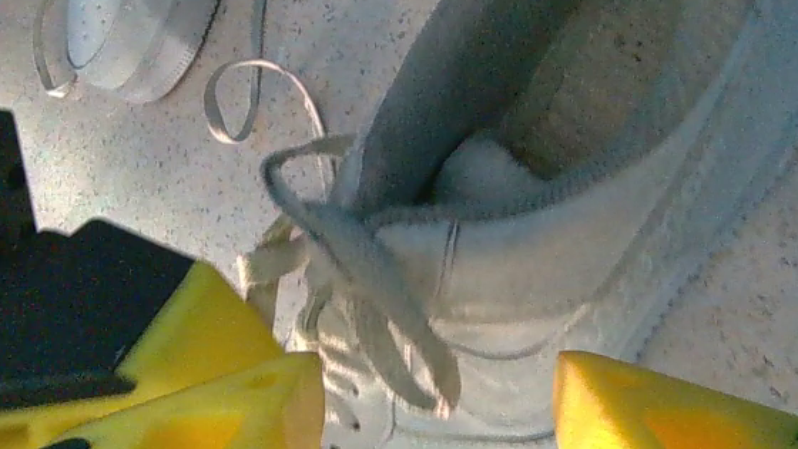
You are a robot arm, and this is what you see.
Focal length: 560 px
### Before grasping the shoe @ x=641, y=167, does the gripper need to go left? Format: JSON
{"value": false}

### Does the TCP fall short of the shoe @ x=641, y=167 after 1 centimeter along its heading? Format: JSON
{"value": true}

